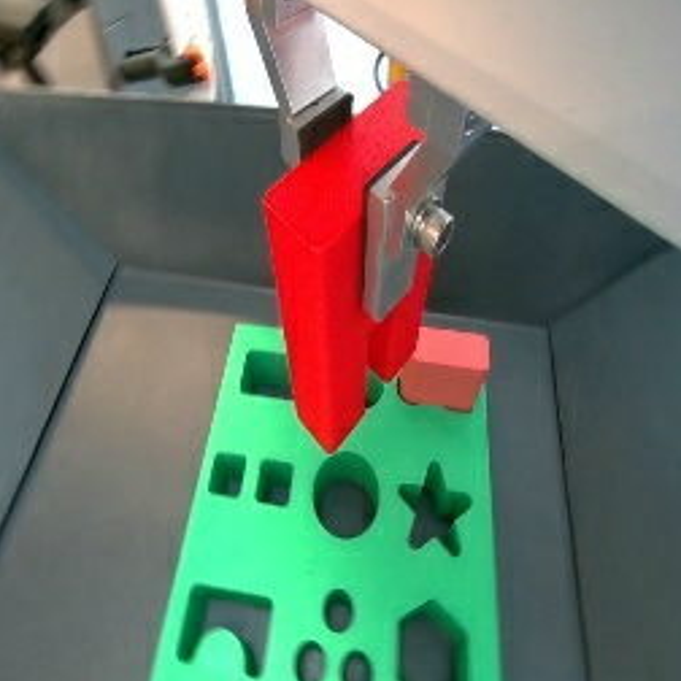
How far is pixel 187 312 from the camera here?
463 mm

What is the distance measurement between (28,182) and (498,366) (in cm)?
51.6

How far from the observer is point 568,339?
423 mm

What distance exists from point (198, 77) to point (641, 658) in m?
0.517

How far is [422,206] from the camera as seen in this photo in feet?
0.390

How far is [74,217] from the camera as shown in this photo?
18.23 inches

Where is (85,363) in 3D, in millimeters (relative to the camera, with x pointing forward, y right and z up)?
(438, -270, -18)

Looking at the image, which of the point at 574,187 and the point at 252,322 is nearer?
the point at 574,187

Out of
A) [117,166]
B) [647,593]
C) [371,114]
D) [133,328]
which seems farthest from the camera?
[133,328]

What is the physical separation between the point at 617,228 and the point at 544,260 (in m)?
0.062

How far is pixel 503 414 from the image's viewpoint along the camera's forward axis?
0.410 m

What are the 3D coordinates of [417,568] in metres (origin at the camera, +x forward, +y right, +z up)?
(0.306, 0.056, -0.125)

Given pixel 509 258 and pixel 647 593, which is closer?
pixel 647 593

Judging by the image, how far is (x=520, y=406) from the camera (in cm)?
41.4

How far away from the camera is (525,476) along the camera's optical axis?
0.384 m

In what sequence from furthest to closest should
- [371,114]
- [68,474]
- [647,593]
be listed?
[68,474], [647,593], [371,114]

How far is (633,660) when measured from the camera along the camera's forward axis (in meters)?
0.299

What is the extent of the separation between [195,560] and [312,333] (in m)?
0.225

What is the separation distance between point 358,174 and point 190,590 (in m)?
0.269

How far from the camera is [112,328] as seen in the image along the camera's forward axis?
0.456m

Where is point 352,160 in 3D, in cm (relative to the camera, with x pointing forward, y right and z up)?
(13.6, 0.4, 4.4)

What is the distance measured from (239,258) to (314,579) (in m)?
0.269

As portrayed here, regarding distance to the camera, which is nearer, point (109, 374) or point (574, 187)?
point (574, 187)
